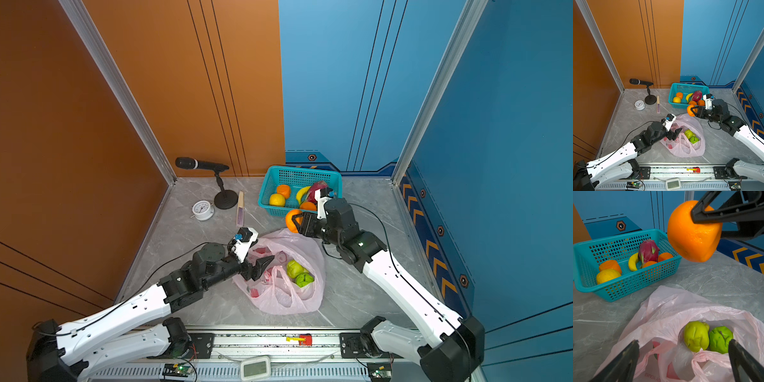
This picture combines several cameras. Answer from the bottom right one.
**Question:** Should the hand be moved left or right to match up with the pear seen at (696, 336)?
**Answer:** Right

**Question:** In the approach direction, what's the distance between the fingertips and the round green fruit seen at (720, 339)?
**Answer:** 10.8 centimetres

**Question:** How far must the arm move sideways so the gripper is aligned with the round green fruit seen at (720, 339)?
**Answer:** 8.7 centimetres right

**Question:** How far ahead along the tool axis is the pear seen at (696, 336) from the TCP?
**Answer:** 11.6 centimetres

